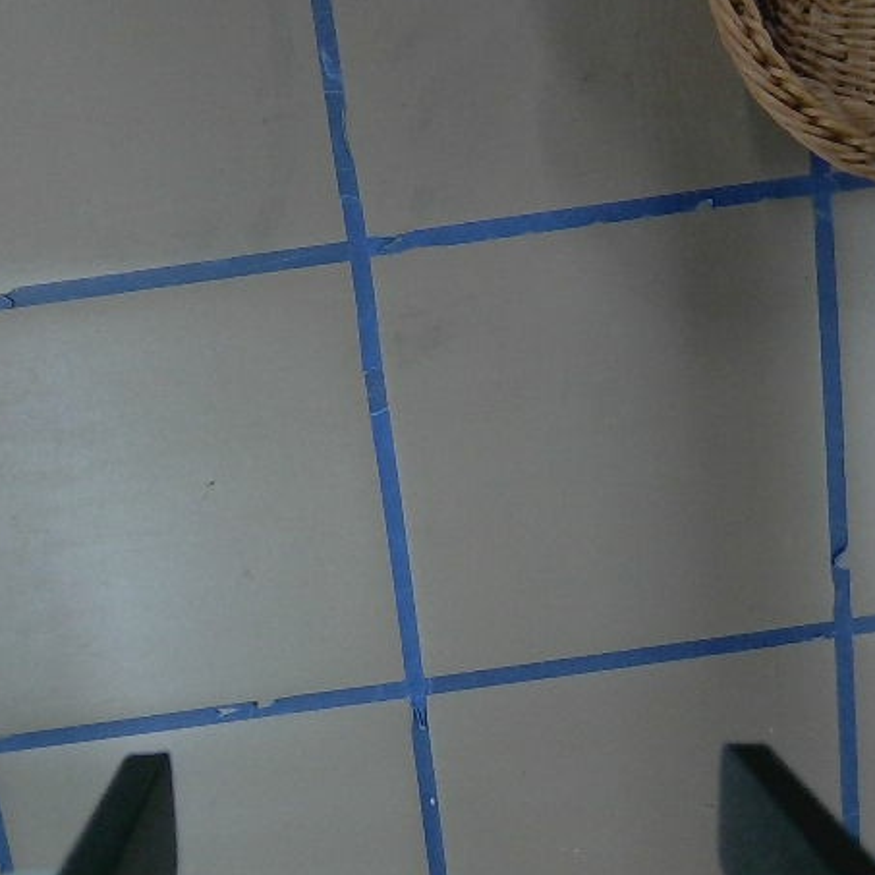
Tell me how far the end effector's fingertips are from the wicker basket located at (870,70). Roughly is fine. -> 17 in.
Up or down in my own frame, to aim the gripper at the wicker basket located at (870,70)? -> Up.
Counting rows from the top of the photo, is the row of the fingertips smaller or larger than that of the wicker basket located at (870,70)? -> Larger.
